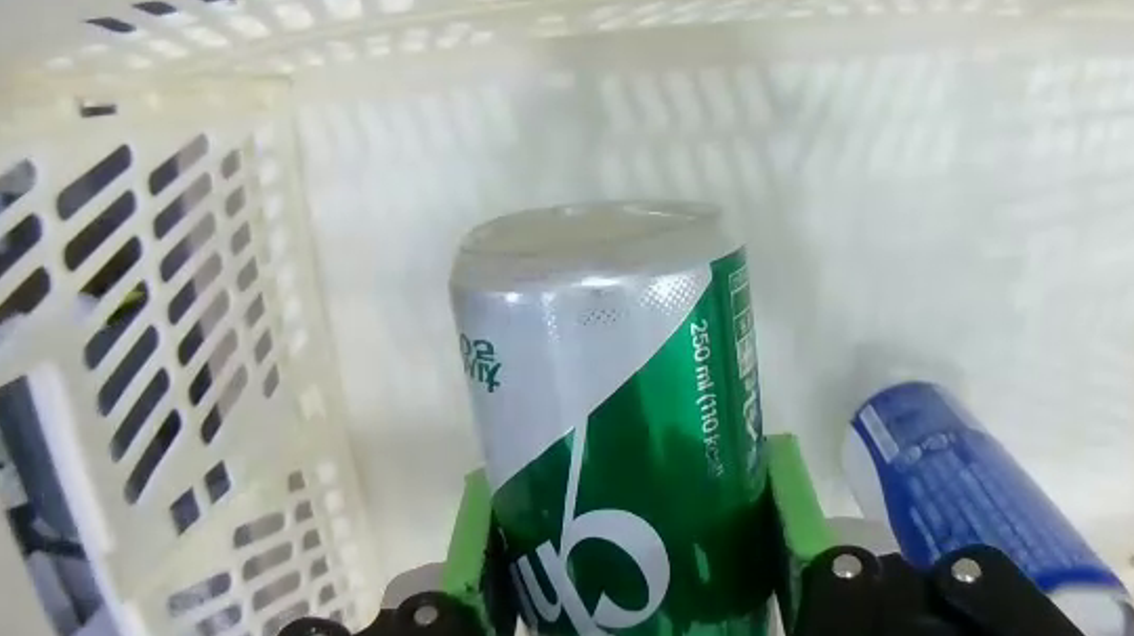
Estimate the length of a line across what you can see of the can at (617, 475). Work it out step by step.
Physical size ≈ 4.5 cm
Edges: (495, 493), (763, 455)
Size in pixels = sqrt((763 - 495)^2 + (493 - 455)^2) = 271 px
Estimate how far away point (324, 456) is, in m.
0.26
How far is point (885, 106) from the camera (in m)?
0.24
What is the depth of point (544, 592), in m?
0.12
